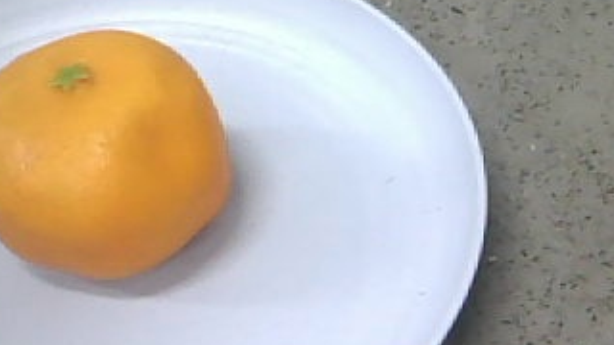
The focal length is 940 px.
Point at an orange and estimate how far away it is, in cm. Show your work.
Position in the image: (96, 158)
Edge pixels: (47, 45), (147, 269)
Apparent size = sqrt((147 - 47)**2 + (269 - 45)**2) = 245 px
Actual size ~ 7.0 cm
Distance from the camera = focal length * actual size / apparent size = 940 * 7.0 / 245 = 26.9 cm
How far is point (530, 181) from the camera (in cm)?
32.7
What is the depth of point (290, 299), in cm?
29.1
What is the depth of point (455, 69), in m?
0.359
